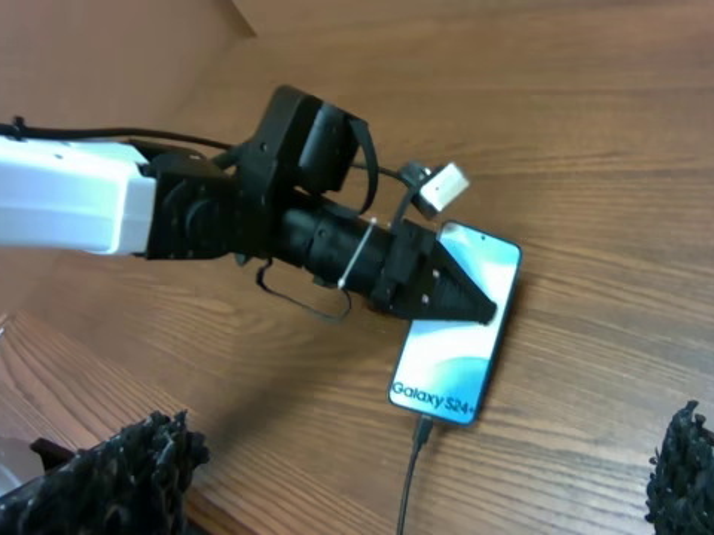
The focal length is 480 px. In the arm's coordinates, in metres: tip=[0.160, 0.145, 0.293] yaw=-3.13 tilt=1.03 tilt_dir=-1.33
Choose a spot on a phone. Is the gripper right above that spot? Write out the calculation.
Phone: pixel (441, 373)
Where the gripper would land: (585, 531)
Offset right in the image ~ -0.091 m
Offset up in the image ~ 0.112 m
Image right, in the arm's axes = (cos(yaw), sin(yaw)) = (cos(-3.13), sin(-3.13)) = (-1.000, -0.012)
Image up, in the arm's axes = (-sin(yaw), cos(yaw)) = (0.012, -1.000)
Move = offset right * image right + offset up * image up = -0.091 * (-1.000, -0.012) + 0.112 * (0.012, -1.000) = (0.092, -0.111) m
New position = tip + move = (0.160, 0.145) + (0.092, -0.111) = (0.252, 0.034) m
Length of the move = sqrt(0.092**2 + (-0.111)**2) = 0.144 m
Lined up (within 0.02 m)? 0.144 >= 0.02, so no
